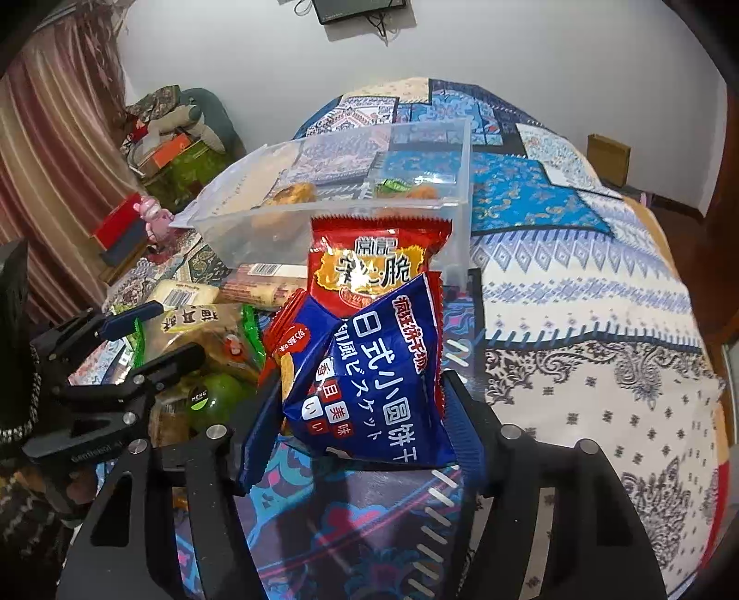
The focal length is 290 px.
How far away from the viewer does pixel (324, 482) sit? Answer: 0.128 m
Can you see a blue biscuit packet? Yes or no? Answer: Yes
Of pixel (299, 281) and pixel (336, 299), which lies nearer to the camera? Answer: Pixel (336, 299)
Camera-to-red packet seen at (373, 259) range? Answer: 0.163 m
